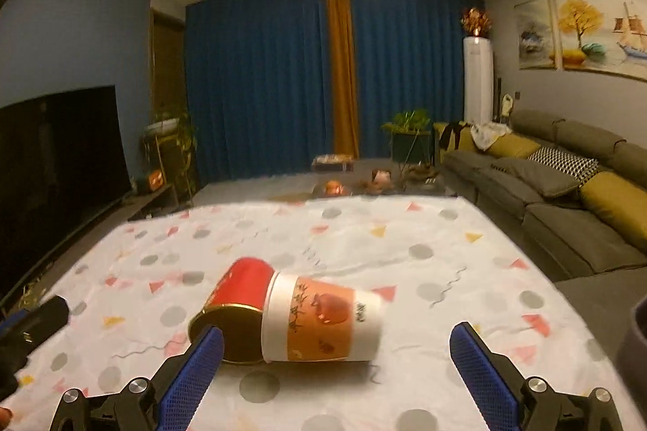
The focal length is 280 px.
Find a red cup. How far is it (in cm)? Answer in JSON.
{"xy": [242, 291], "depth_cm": 20.0}
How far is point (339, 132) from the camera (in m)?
2.892
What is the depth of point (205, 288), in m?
0.298
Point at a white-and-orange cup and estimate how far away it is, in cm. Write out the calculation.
Location: (324, 324)
Edge pixels: (263, 315), (381, 329)
Size in pixels = √((381 - 263)² + (329 - 315)²) = 119 px
True size ≈ 8.0 cm
Depth = focal length · true size / size in pixels = 280 · 8.0 / 119 = 18.8 cm
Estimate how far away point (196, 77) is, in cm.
242.0
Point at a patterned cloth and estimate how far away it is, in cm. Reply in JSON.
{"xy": [338, 237], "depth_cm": 38.5}
